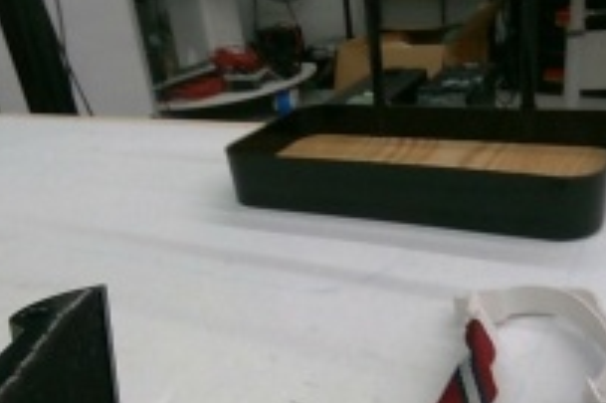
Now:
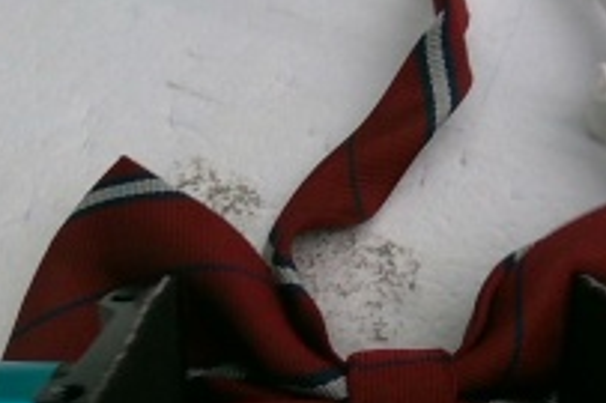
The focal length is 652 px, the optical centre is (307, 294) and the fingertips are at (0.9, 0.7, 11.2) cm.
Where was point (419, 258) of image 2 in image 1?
out of view
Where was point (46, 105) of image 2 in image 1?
out of view
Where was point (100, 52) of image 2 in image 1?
[247, 383]
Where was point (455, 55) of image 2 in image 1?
[482, 376]
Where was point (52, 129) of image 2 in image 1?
out of view
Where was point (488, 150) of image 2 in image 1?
out of view
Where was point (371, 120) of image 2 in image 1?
out of view
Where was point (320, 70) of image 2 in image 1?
[396, 391]
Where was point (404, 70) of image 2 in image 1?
[448, 388]
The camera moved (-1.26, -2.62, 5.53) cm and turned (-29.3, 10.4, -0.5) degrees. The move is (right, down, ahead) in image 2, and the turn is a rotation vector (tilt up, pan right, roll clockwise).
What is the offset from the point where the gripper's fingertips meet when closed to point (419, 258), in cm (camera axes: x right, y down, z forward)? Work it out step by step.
Match in image 1: out of view, so can't triangulate
Estimated depth ≈ 12.3 cm
Right of the camera = (x − centre x) × depth ÷ focal length = (419 − 307) × 12.3 ÷ 652 = 2.1 cm
Down from the camera = (y − centre y) × depth ÷ focal length = (258 − 294) × 12.3 ÷ 652 = -0.7 cm
Offset = (right, down, depth) − fingertips = (2.1, -0.7, 12.3) − (0.9, 0.7, 11.2) = (1.2, -1.4, 1.1) cm
Between the fingers? maybe
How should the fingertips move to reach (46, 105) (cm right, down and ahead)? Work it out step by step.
Match in image 1: out of view, so can't triangulate
Estimated depth ≈ 14.0 cm
Right of the camera = (x − centre x) × depth ÷ focal length = (46 − 307) × 14.0 ÷ 652 = -5.6 cm
Down from the camera = (y − centre y) × depth ÷ focal length = (105 − 294) × 14.0 ÷ 652 = -4.1 cm
Offset = (right, down, depth) − fingertips = (-5.6, -4.1, 14.0) − (0.9, 0.7, 11.2) = (-6.5, -4.8, 2.8) cm
Between the fingers? no
